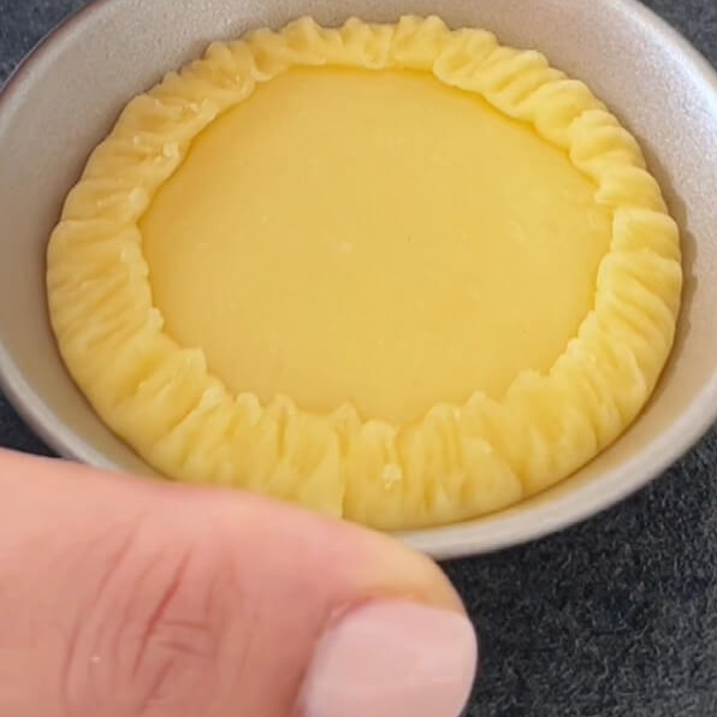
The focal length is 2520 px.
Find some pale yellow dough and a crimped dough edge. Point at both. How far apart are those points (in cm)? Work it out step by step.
Pale yellow dough: pixel (367, 273), depth ≈ 23.5 cm
Crimped dough edge: pixel (344, 440), depth ≈ 22.2 cm
Gap across the image ≈ 1.4 cm
Depth gap = 23.5 - 22.2 = 1.3 cm
Total distance = √(gap across the image² + depth gap²) = √(1.4² + 1.3²) = 1.9 cm
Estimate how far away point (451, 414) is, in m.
0.22
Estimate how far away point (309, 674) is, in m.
0.19
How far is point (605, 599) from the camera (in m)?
0.23
